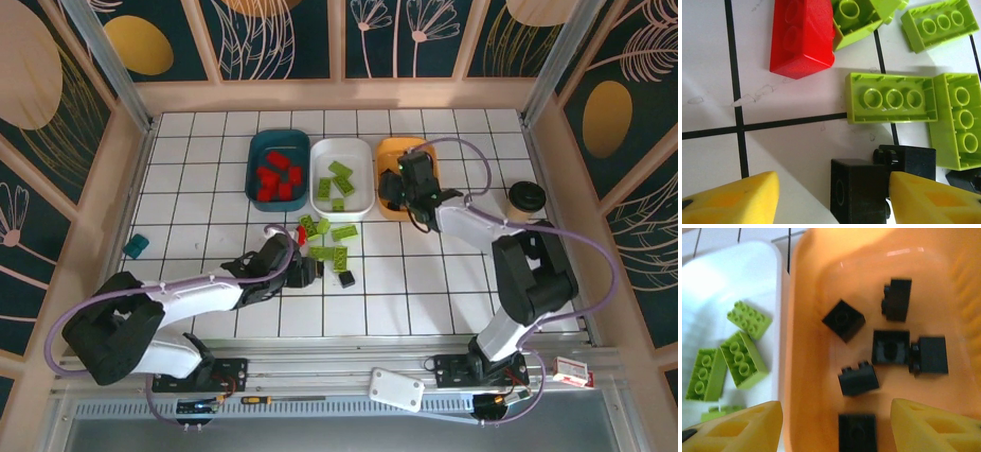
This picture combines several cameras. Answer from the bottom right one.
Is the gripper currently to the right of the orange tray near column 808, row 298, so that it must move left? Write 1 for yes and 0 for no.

1

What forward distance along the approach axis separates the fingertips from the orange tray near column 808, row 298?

~12.2 centimetres.

